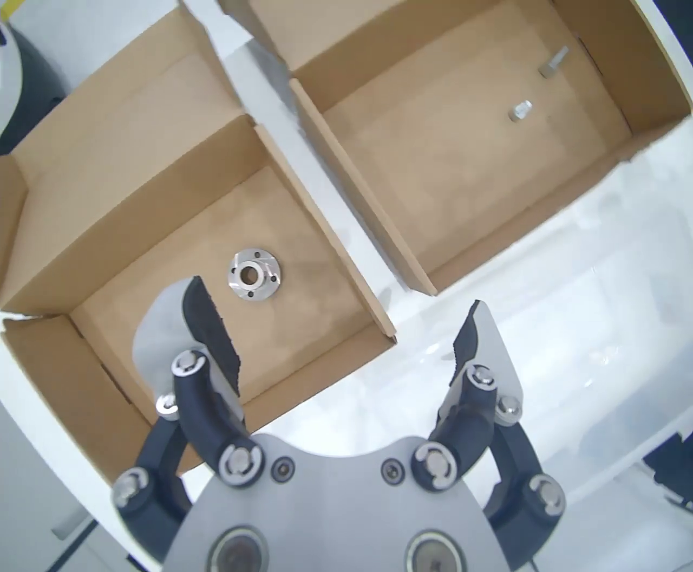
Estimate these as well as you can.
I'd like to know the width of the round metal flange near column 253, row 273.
5.5 centimeters
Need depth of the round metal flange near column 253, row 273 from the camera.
27.2 centimeters
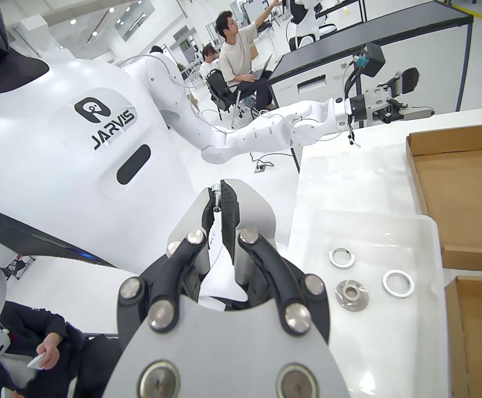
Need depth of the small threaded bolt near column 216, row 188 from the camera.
13.0 centimeters
